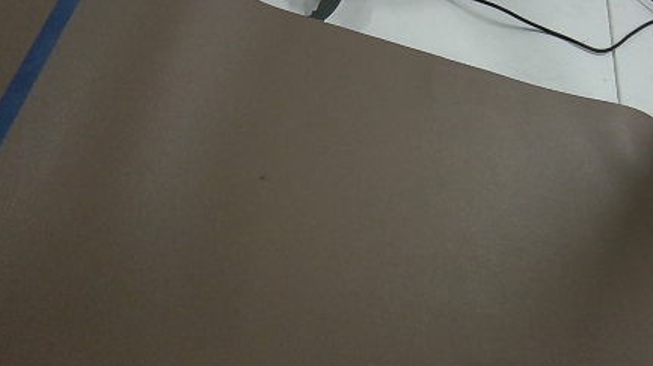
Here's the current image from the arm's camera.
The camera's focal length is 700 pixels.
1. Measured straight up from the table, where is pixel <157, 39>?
Its height is 0.0 inches.
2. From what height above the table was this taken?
The camera is at 11.9 inches.
